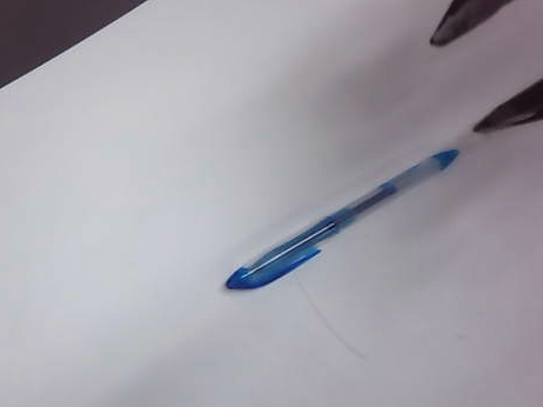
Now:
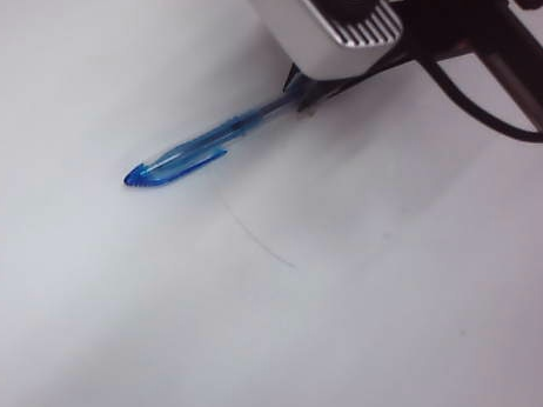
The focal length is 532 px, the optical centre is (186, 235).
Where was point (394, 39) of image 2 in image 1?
moved
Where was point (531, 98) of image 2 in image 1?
moved
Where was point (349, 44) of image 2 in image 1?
moved
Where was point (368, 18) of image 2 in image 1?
moved
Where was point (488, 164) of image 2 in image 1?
out of view
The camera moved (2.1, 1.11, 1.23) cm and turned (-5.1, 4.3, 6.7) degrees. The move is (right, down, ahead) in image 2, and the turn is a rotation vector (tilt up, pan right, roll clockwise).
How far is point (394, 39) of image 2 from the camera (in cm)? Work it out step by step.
Match in image 1: it moved, so can't triangulate
Depth ~ 15.4 cm
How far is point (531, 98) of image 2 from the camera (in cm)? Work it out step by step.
Match in image 1: it moved, so can't triangulate
Depth ~ 17.6 cm
